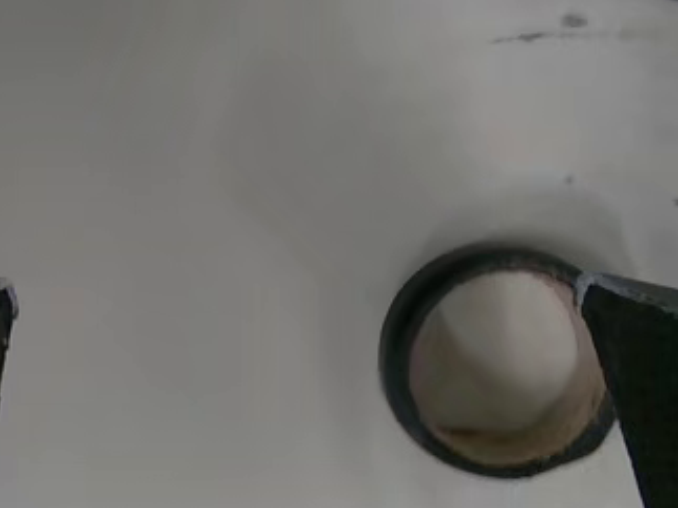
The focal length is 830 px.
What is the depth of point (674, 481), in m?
0.081
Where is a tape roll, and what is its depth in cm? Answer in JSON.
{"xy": [416, 332], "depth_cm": 15.6}
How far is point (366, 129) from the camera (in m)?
0.150
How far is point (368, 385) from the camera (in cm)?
15.7
